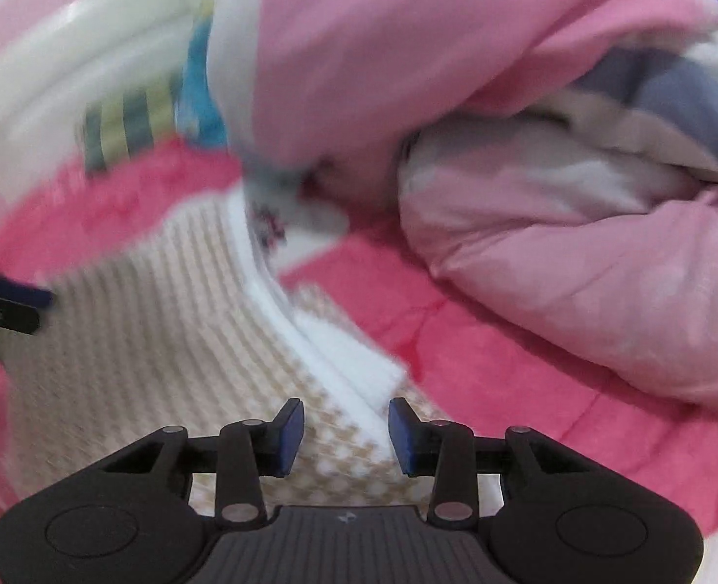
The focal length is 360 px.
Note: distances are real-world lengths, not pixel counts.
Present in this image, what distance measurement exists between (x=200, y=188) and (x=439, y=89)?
37.8 centimetres

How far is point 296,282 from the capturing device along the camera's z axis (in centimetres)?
29.7

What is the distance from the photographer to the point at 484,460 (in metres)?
0.08

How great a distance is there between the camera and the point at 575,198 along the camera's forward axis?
0.17 m

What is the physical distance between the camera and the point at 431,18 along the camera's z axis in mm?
118

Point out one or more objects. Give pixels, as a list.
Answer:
- white ribbed cuff (350,365)
- sweater (154,336)

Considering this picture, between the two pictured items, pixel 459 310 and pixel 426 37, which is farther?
pixel 459 310

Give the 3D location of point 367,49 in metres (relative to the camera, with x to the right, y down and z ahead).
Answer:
(0.005, -0.108, 0.138)

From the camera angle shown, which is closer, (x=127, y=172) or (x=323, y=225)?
(x=323, y=225)

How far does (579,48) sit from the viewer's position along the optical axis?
0.10 meters

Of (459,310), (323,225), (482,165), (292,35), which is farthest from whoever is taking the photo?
(323,225)

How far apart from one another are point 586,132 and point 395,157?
0.372 ft

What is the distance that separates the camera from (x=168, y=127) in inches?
22.47

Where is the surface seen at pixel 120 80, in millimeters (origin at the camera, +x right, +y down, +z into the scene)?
(-551, -513, 625)

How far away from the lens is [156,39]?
0.62 m

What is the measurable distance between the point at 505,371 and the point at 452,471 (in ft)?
0.59

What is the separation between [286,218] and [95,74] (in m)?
0.73

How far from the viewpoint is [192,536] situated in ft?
0.15
